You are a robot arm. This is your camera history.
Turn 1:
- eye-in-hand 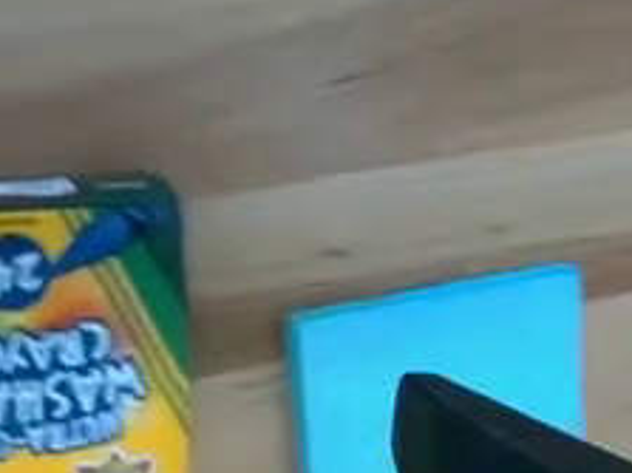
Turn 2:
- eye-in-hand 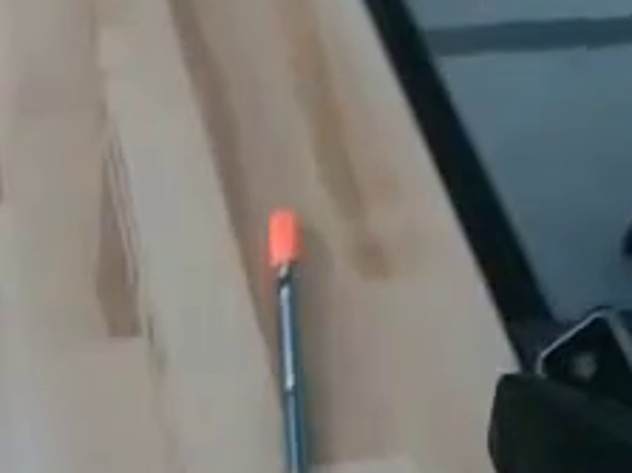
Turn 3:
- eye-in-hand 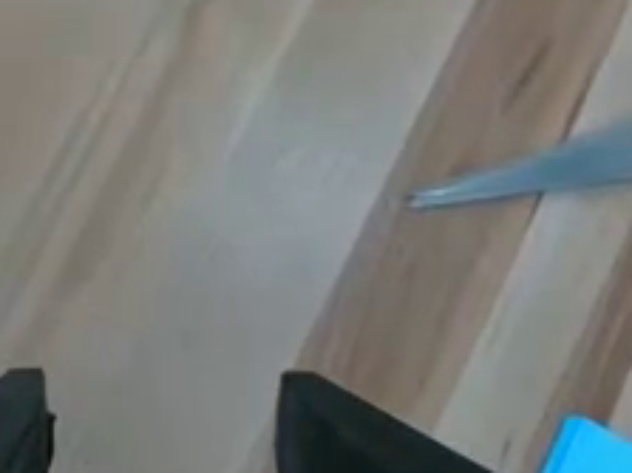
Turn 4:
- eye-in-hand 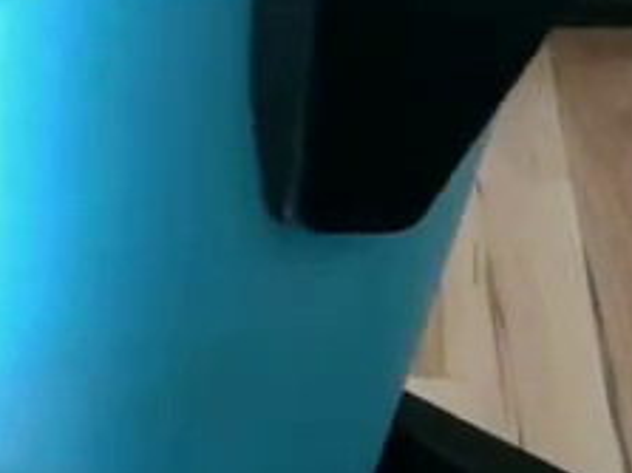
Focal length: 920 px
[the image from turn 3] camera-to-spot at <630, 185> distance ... 31.2 cm.
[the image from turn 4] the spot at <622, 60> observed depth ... 49.1 cm.
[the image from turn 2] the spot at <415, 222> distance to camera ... 39.4 cm.
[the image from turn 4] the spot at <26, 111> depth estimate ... 6.4 cm.
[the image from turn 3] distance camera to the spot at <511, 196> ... 29.9 cm.
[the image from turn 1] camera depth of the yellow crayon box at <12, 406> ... 18.5 cm.
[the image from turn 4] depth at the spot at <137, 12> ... 6.1 cm.
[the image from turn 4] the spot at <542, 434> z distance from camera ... 36.2 cm.
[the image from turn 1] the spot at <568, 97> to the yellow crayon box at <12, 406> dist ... 16.2 cm.
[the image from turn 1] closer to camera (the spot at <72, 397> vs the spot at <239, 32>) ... The spot at <72, 397>.
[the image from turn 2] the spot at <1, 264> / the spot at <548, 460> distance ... 26.8 cm.
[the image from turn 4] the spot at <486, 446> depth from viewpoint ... 9.0 cm.
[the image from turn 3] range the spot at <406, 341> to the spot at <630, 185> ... 8.9 cm.
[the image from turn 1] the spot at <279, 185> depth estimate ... 23.3 cm.
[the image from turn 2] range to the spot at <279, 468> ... 32.0 cm.
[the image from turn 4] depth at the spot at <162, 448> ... 7.5 cm.
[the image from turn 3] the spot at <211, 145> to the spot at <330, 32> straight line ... 5.4 cm.
